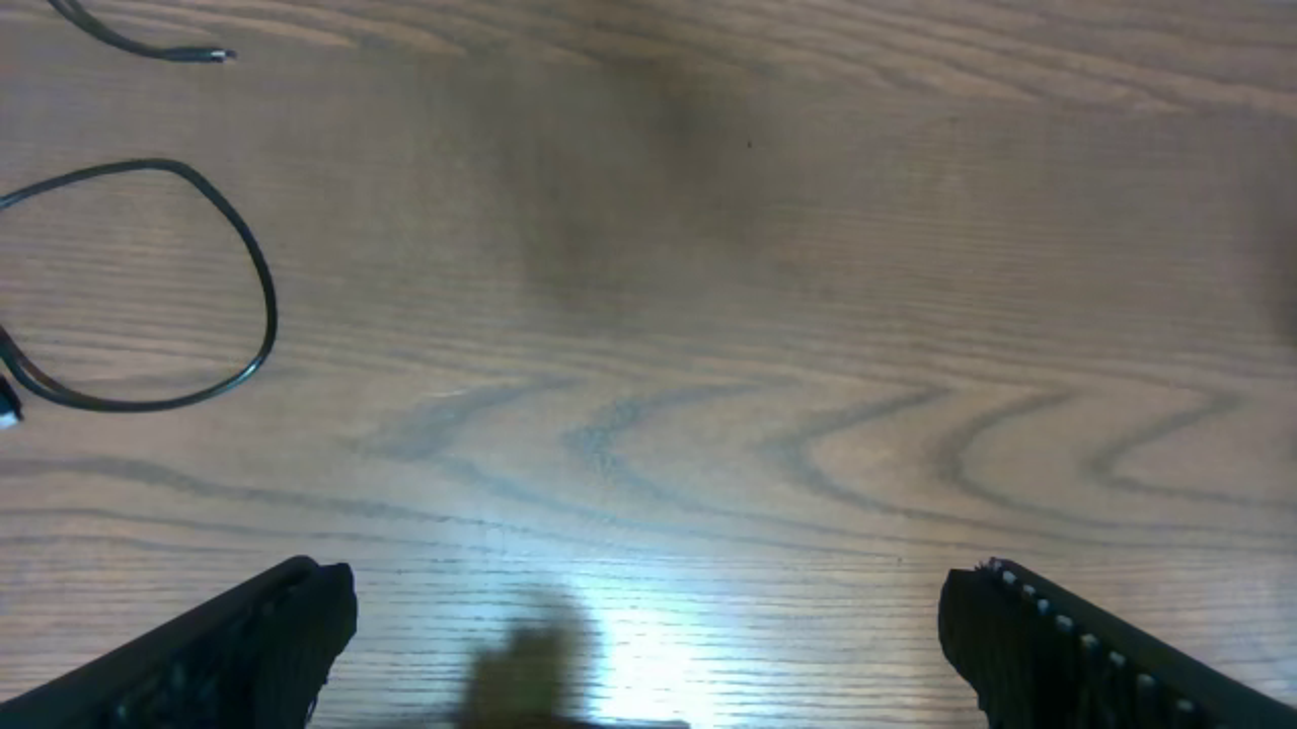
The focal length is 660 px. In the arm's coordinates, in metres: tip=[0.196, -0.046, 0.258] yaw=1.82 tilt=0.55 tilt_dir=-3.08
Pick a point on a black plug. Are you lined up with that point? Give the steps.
Black plug: pixel (11, 408)
Spot straight below the gripper: (594, 468)
Offset right in the image ≈ -0.294 m
Offset up in the image ≈ 0.029 m
Image right, in the arm's axes = (cos(yaw), sin(yaw)) = (cos(1.82), sin(1.82)) = (-0.247, 0.969)
Image up, in the arm's axes = (-sin(yaw), cos(yaw)) = (-0.969, -0.247)
Move = offset right × image right + offset up × image up = -0.294 × (-0.247, 0.969) + 0.029 × (-0.969, -0.247) = (0.045, -0.292) m
New position = tip + move = (0.196, -0.046) + (0.045, -0.292) = (0.241, -0.338) m
Length of the move = √(0.045² + (-0.292)²) = 0.295 m
Lined up (within 0.02 m)? 0.295 ≥ 0.02, so no
